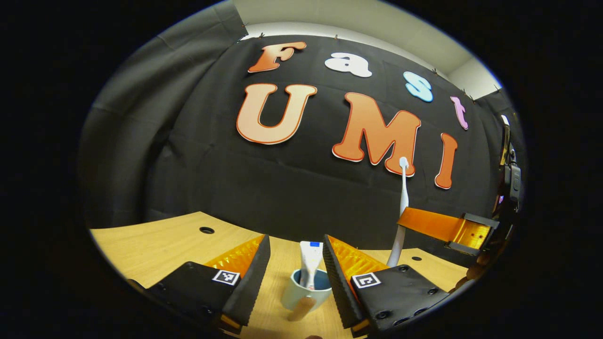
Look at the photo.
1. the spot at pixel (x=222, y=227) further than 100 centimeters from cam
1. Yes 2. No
2
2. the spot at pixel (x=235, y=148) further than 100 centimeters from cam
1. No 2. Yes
1
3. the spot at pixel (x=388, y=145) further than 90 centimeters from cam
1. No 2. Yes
1
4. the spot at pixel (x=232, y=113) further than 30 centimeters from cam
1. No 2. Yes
2
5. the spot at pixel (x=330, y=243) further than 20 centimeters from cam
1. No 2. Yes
1
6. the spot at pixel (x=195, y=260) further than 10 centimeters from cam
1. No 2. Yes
2
